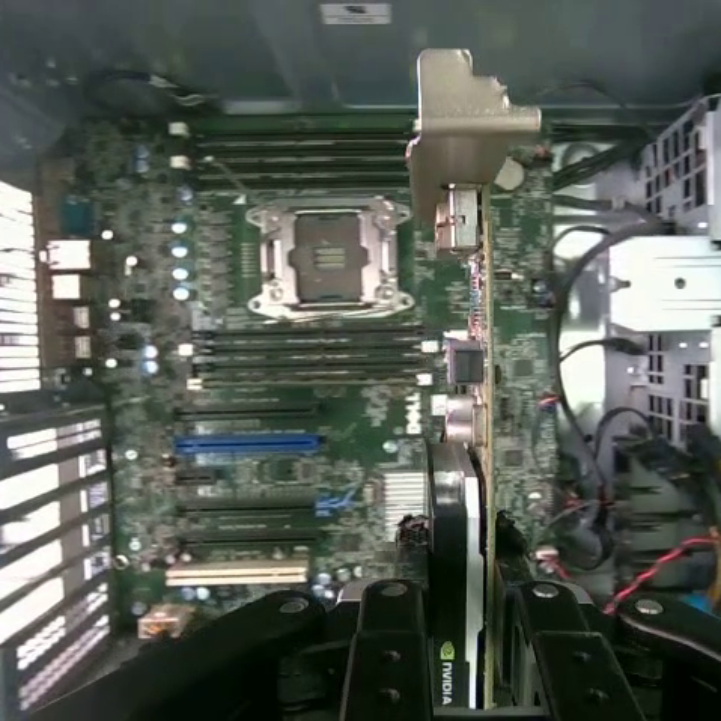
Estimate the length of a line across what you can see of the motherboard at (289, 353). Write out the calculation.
True size ≈ 28.7 cm
Edge pixels: (96, 381), (545, 318)
Size in pixels = sqrt((545 - 96)^2 + (381 - 318)^2) = 453 px
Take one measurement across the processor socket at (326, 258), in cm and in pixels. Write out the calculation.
True size ≈ 8.4 cm
Edge pixels: (261, 260), (396, 256)
Size in pixels = sqrt((396 - 261)^2 + (260 - 256)^2) = 135 px
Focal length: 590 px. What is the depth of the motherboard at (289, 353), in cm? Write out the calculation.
Distance = focal length * true size / size in pixels = 590 * 28.7 / 453 = 37.4 cm
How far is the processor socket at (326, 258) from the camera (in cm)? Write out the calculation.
Distance = focal length * true size / size in pixels = 590 * 8.4 / 135 = 36.7 cm
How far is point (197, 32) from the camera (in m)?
0.28
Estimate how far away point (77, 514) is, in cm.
33.7
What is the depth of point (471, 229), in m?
0.14
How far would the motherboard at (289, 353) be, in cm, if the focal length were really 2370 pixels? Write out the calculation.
Distance = focal length * true size / size in pixels = 2370 * 28.7 / 453 = 150.2 cm
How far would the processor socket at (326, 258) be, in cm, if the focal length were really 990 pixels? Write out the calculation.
Distance = focal length * true size / size in pixels = 990 * 8.4 / 135 = 61.6 cm
